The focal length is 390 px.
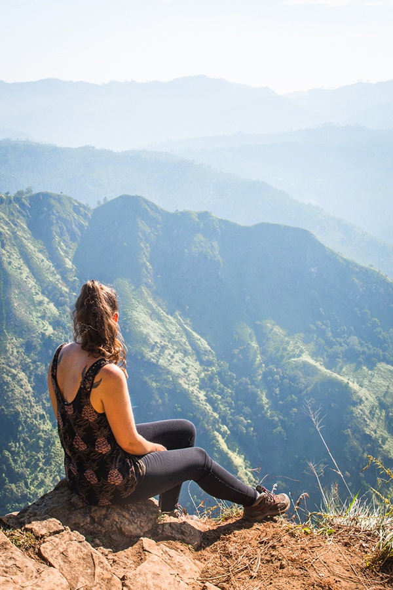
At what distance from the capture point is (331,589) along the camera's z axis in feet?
8.68

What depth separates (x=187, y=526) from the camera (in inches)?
140

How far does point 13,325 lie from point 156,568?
262 ft

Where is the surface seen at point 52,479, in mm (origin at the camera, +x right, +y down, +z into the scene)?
(-19944, 25577, 53719)

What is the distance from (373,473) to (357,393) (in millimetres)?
16008

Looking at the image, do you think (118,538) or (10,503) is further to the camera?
(10,503)

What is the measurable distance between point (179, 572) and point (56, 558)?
3.00 feet

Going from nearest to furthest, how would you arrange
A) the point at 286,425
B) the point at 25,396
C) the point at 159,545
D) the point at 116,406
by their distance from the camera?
the point at 116,406 → the point at 159,545 → the point at 25,396 → the point at 286,425

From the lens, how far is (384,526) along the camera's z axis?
10.6ft

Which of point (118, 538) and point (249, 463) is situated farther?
point (249, 463)

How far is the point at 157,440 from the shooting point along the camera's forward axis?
3615 mm

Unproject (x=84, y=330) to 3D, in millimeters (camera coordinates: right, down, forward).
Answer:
(-800, 251, 2775)

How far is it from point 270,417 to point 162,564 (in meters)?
79.8

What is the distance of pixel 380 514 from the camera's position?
356 centimetres

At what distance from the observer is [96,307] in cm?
276

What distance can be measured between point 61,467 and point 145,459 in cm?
6301

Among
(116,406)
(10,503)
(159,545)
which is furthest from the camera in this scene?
(10,503)

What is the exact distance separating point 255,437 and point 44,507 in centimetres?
7805

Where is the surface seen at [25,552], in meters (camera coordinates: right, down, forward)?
(-1.12, 1.69, 2.54)

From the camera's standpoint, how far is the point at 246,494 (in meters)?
3.54

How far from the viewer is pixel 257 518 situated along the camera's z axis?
12.0 feet

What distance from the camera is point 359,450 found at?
64.1 meters
